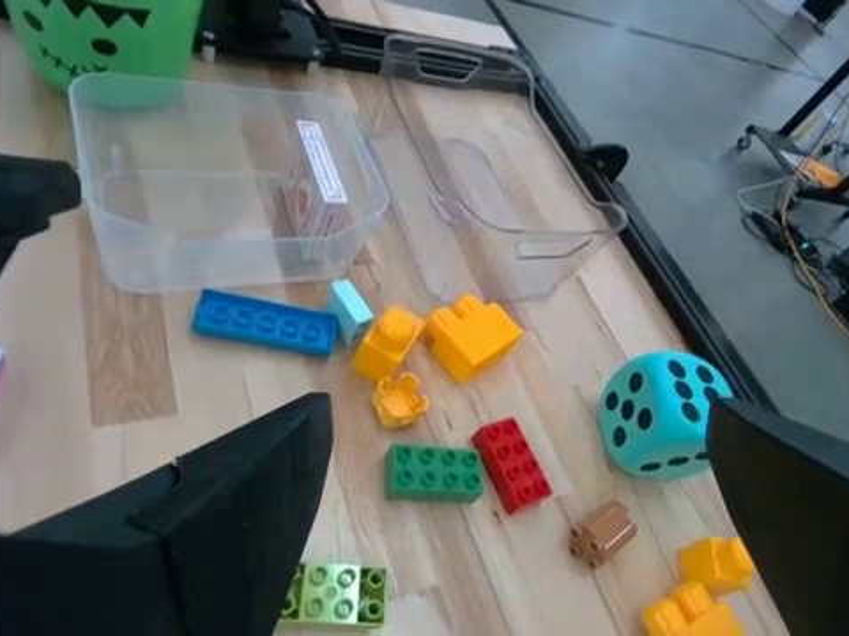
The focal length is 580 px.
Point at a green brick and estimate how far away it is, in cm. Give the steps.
Pixel: (435, 474)
Endpoints: (385, 471), (482, 476)
Span in pixels = √((482 − 385)² + (476 − 471)²) = 97 px
Physical span ≈ 6.8 cm
Depth = focal length × physical span ÷ span in pixels = 580 × 6.8 ÷ 97 = 40.7 cm
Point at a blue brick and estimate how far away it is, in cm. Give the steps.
Pixel: (243, 318)
Endpoints: (197, 310), (333, 335)
Span in pixels = √((333 − 197)² + (335 − 310)²) = 138 px
Physical span ≈ 9.5 cm
Depth = focal length × physical span ÷ span in pixels = 580 × 9.5 ÷ 138 = 39.9 cm
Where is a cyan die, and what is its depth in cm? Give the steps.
Pixel: (658, 391)
Endpoints: (641, 475), (680, 352)
Span in pixels = √((680 − 641)² + (475 − 352)²) = 129 px
Physical span ≈ 10.5 cm
Depth = focal length × physical span ÷ span in pixels = 580 × 10.5 ÷ 129 = 47.2 cm
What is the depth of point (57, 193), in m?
0.244
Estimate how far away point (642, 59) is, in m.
3.894
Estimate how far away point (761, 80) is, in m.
4.631
